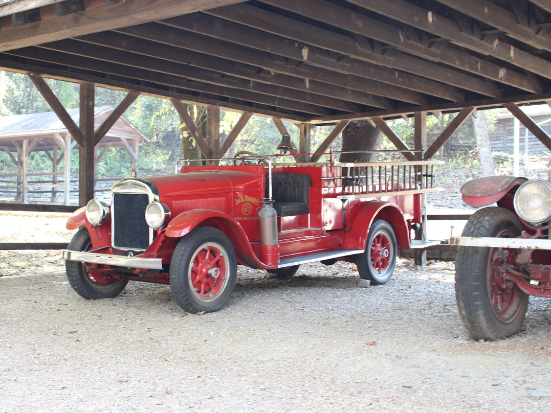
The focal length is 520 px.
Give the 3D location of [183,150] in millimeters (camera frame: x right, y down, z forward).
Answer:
(-1969, -1205, 11102)

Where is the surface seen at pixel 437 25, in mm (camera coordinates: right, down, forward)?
(1645, -1846, 5253)

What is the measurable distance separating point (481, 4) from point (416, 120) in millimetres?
4496

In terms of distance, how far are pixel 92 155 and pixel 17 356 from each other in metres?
4.28

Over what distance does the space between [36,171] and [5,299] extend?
2766cm

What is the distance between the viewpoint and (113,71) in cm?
708

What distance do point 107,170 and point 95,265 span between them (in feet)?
89.4

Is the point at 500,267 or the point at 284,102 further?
the point at 284,102

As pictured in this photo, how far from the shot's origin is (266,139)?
31563mm

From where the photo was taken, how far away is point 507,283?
12.3 feet

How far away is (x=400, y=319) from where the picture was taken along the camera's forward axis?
466 centimetres

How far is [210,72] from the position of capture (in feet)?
25.3

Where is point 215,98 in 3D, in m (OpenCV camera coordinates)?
(-1.06, -1.89, 9.04)

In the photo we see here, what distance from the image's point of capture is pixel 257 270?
7895 mm

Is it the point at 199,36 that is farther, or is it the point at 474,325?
the point at 199,36

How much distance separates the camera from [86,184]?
289 inches

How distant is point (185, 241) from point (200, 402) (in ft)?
6.92

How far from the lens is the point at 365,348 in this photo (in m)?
3.77

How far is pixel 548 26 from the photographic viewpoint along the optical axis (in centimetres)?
578

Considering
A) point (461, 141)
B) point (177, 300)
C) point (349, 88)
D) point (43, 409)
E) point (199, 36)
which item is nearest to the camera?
point (43, 409)

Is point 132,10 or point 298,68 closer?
point 132,10

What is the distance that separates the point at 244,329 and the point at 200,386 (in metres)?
1.35

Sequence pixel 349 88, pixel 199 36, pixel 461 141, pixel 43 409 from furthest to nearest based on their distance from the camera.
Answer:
pixel 461 141
pixel 349 88
pixel 199 36
pixel 43 409
